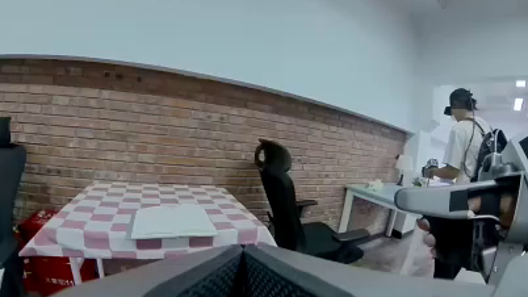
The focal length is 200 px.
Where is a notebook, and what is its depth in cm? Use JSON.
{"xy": [170, 224], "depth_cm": 64.7}
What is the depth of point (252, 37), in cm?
116.4
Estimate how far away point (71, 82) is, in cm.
91.0
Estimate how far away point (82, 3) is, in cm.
77.1
